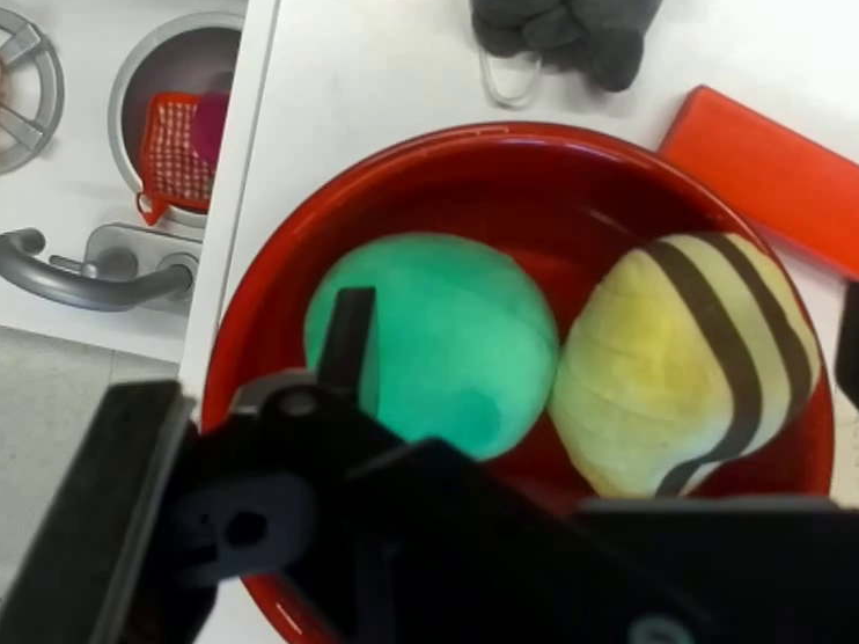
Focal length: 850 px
Query: Facing the camera, which way do I nudge the plush toy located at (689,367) so it gets nearer the crisp-edged orange-red bar, my right or left?
Result: left
Query: After releasing the crisp-edged orange-red bar, which way in the camera image should the wrist move to get to the plush toy, left or right?
Result: left
Query: If you index the photo as a matrix with rows counted from the top, does the plush toy sit in an earlier row than the crisp-edged orange-red bar?
Result: no
Query: If the image is covered over from the bottom upward, is the crisp-edged orange-red bar hidden before the smooth mint-green ball?
Result: no
